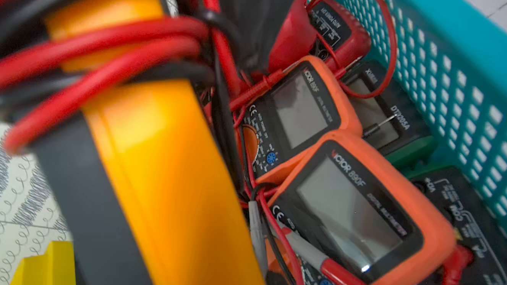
Looking at a transparency of this image from its reverse side, is the multimeter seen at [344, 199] to the right or left? left
Would swinging the camera right bring the multimeter closer to the middle of the image? yes
